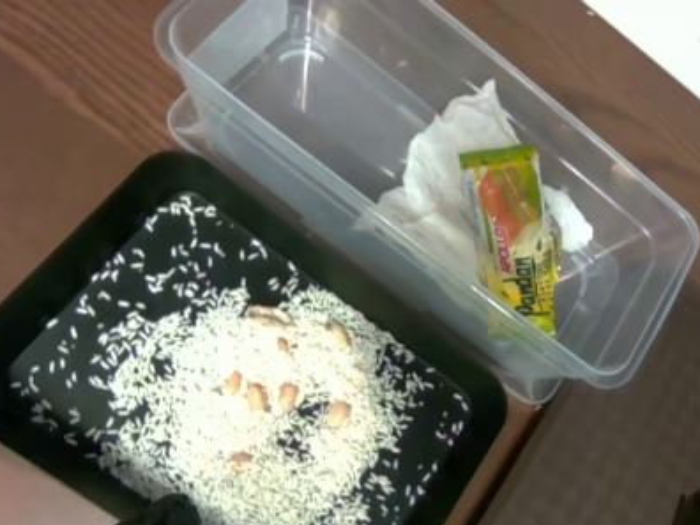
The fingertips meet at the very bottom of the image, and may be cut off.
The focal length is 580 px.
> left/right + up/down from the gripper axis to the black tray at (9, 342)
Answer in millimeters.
left by 246 mm; down by 84 mm
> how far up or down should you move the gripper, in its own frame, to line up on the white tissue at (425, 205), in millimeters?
down by 34 mm
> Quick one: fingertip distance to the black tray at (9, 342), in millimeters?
339 mm
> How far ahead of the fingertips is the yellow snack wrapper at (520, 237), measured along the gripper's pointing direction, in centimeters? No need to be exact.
31 cm
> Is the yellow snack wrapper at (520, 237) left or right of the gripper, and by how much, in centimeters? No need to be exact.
right by 6 cm
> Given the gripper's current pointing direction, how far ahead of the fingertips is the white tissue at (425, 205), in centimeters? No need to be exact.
33 cm
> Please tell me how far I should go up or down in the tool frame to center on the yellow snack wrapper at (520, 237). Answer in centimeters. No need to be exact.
down by 5 cm
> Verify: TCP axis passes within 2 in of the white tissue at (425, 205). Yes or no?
yes
